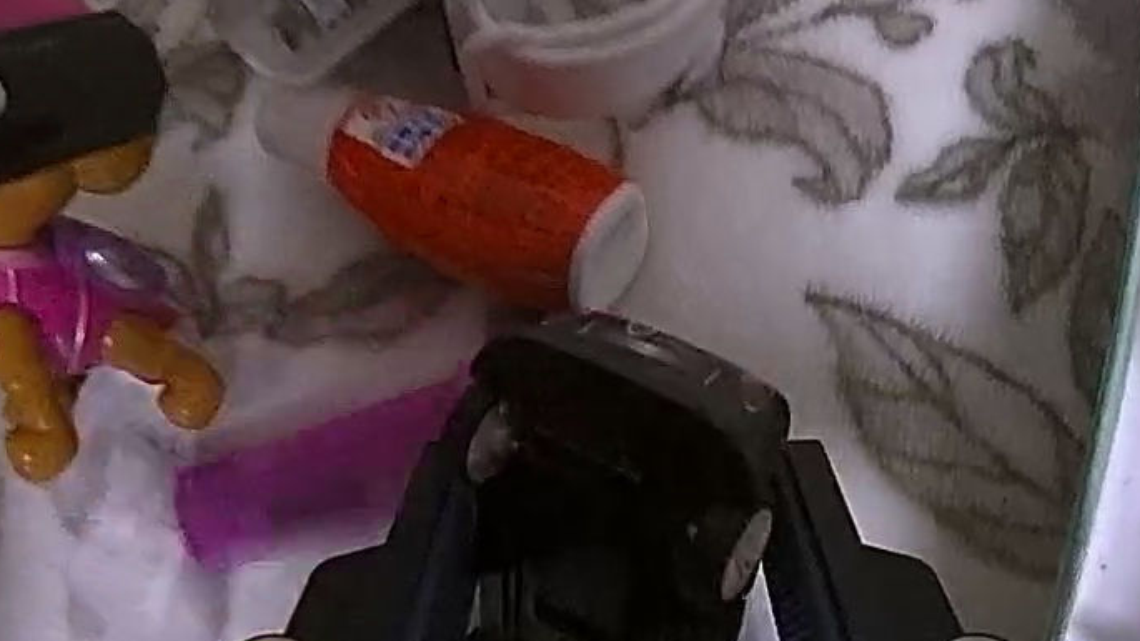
Q1. The purple bar is fixed in place; which horizontal direction should the orange glue bottle be shifted to reach it?
A1. Left.

Q2. Is the orange glue bottle positioned nearer to the camera than the black toy car, or farther away from it? Answer with closer or farther.
A2. Farther.

Q3. hey, quick one: if someone slid the purple bar over to the black toy car, would it be getting closer to the camera or farther from it?
A3. Closer.

